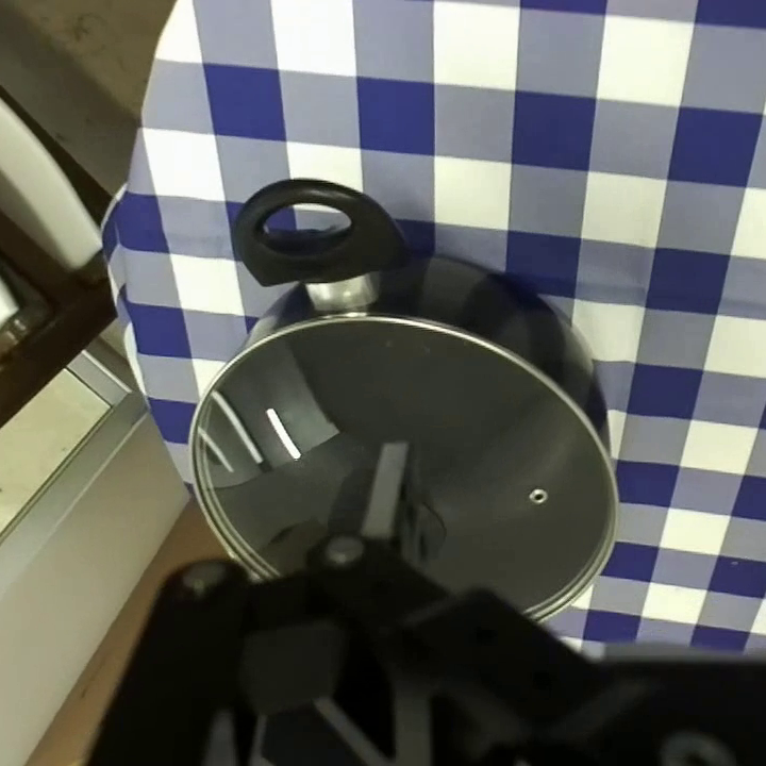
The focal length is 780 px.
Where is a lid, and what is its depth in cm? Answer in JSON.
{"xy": [365, 397], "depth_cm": 52.7}
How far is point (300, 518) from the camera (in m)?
0.509
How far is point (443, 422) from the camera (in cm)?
53.4
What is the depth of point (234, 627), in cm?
9.8
